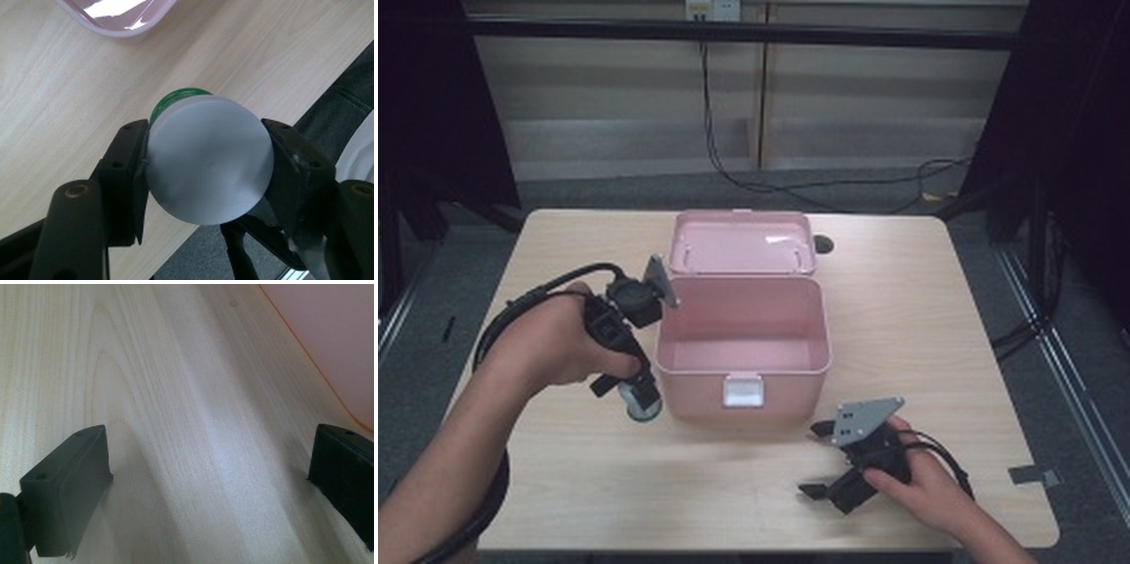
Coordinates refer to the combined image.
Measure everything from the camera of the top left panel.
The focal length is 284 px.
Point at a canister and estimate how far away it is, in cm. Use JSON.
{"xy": [207, 166], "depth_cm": 8.4}
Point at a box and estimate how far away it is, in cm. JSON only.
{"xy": [115, 0], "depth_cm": 23.7}
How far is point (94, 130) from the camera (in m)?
0.26
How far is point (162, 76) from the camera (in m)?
0.26
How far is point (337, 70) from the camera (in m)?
0.29
